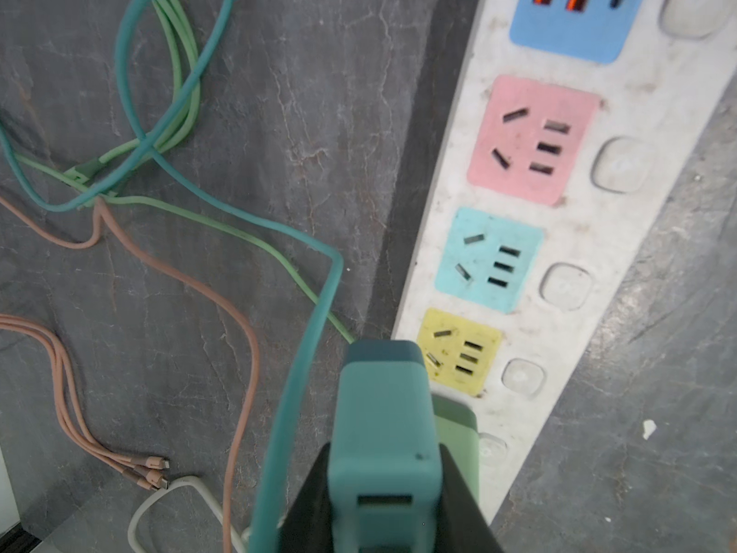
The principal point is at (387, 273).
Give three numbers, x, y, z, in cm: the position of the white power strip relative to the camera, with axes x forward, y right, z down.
(9.5, 8.3, -5.3)

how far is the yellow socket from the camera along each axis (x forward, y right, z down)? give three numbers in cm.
(13.8, 3.3, 3.0)

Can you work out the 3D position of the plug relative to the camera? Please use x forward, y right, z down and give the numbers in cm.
(7.6, 0.0, 3.2)

